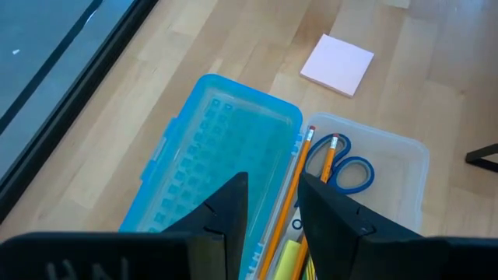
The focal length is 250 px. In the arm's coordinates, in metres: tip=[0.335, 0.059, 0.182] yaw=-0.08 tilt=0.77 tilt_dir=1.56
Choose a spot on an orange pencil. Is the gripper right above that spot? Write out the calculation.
Orange pencil: pixel (285, 207)
Spot straight below the gripper: (272, 227)
Error right in the image ~ 0.015 m
Error up in the image ~ 0.020 m
Image right, in the arm's axes = (cos(yaw), sin(yaw)) = (cos(-0.08), sin(-0.08)) = (0.997, -0.080)
Image up, in the arm's axes = (-sin(yaw), cos(yaw)) = (0.080, 0.997)
Move = error right * image right + error up * image up = 0.015 * (0.997, -0.080) + 0.020 * (0.080, 0.997) = (0.017, 0.019) m
Goal = tip + move = (0.335, 0.059) + (0.017, 0.019) = (0.352, 0.078) m
Length of the move = sqrt(0.017**2 + 0.019**2) = 0.025 m
Lined up (within 0.02 m)? 0.025 >= 0.02, so no
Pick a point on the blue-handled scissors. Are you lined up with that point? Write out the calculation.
Blue-handled scissors: pixel (341, 164)
Spot straight below the gripper: (272, 227)
Error right in the image ~ 0.082 m
Error up in the image ~ 0.068 m
Image right, in the arm's axes = (cos(yaw), sin(yaw)) = (cos(-0.08), sin(-0.08)) = (0.997, -0.080)
Image up, in the arm's axes = (-sin(yaw), cos(yaw)) = (0.080, 0.997)
Move = error right * image right + error up * image up = 0.082 * (0.997, -0.080) + 0.068 * (0.080, 0.997) = (0.087, 0.061) m
Goal = tip + move = (0.335, 0.059) + (0.087, 0.061) = (0.422, 0.120) m
Length of the move = sqrt(0.087**2 + 0.061**2) = 0.106 m
Lined up (within 0.02 m)? 0.106 >= 0.02, so no
